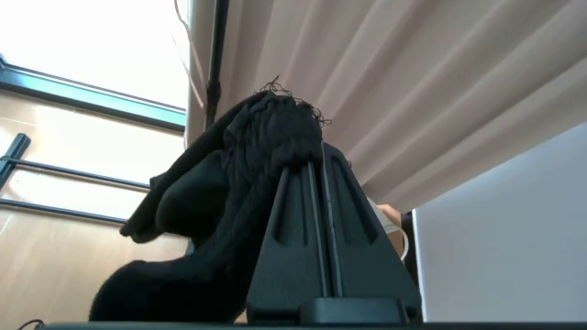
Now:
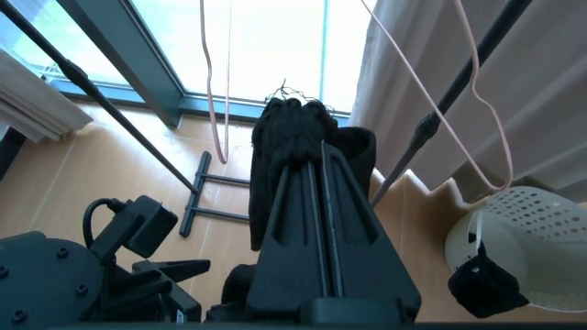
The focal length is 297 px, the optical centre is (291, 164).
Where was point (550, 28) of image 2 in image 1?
[319, 30]
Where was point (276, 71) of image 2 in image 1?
[120, 55]
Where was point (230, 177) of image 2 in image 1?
[52, 165]
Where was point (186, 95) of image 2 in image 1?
[6, 68]
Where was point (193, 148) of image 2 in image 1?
[6, 129]
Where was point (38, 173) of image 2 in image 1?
out of view
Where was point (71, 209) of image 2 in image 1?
out of view
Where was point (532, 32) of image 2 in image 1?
[308, 31]
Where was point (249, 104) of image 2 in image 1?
[90, 89]
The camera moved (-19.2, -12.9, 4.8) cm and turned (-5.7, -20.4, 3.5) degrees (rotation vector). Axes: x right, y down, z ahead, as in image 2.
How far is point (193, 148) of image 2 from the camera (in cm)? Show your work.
Match in image 1: (6, 129)
Lens distortion: too large to triangulate
Depth ~ 130.3 cm
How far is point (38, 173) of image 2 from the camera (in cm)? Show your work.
Match in image 1: out of view, so can't triangulate
Depth ~ 130.9 cm
